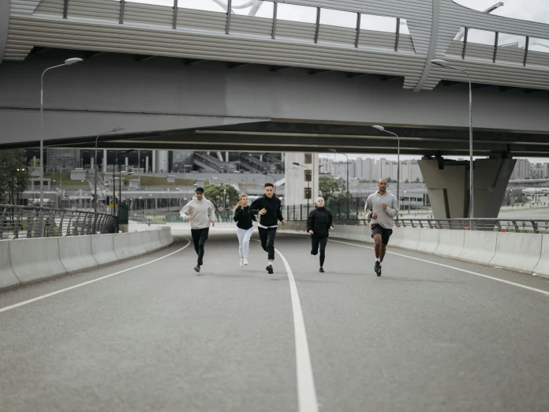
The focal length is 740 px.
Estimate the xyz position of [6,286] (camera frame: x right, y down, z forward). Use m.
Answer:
(-4.87, 1.47, 13.46)

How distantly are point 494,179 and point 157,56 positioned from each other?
2806 centimetres

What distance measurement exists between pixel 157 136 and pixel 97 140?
2.64 meters

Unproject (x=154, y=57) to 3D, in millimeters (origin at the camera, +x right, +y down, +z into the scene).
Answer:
(-4524, -5629, 27959)

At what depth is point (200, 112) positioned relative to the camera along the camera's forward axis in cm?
2919

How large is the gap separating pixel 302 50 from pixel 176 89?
5.17 meters

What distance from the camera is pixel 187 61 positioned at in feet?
93.1

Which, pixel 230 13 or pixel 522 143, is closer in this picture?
pixel 230 13

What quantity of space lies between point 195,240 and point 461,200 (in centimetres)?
3653

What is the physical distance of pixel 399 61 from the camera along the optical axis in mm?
29992

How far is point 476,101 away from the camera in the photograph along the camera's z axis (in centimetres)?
3471

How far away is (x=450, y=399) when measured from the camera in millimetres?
5123

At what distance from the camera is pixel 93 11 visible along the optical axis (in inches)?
984

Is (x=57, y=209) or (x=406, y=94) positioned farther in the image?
(x=406, y=94)

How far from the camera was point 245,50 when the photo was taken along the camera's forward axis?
27.1m

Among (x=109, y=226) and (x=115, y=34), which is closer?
(x=115, y=34)

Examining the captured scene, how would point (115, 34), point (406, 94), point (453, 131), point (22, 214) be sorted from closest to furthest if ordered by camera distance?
point (22, 214), point (115, 34), point (406, 94), point (453, 131)

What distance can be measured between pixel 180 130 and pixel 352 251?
331 inches

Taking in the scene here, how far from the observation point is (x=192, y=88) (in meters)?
29.1

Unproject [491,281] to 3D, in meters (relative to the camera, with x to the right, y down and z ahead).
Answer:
(4.24, 1.48, 14.38)

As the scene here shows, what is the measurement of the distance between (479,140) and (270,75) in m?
18.2

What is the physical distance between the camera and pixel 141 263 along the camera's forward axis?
71.9 ft

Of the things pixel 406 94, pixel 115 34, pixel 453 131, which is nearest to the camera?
pixel 115 34
